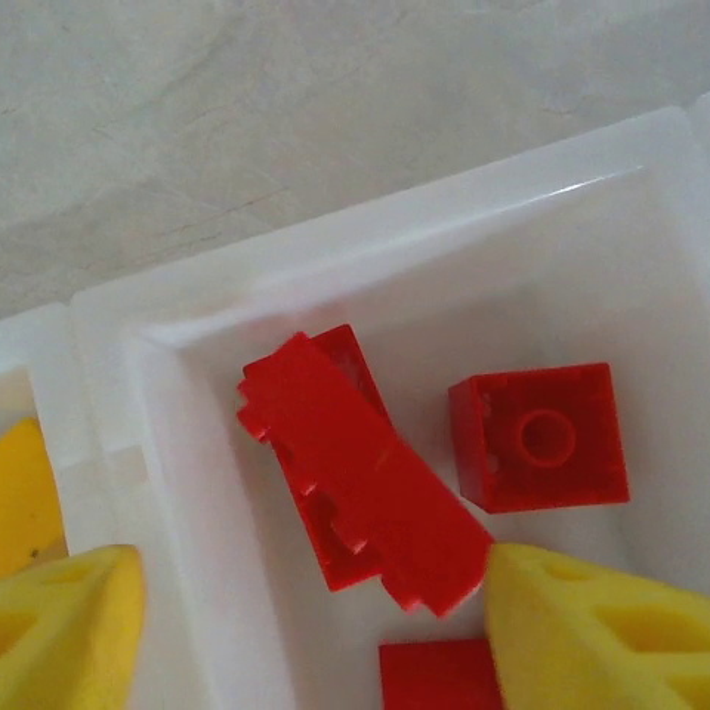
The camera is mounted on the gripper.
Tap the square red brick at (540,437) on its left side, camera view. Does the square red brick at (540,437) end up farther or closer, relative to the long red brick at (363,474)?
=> farther
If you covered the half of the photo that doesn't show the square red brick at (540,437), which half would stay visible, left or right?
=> right
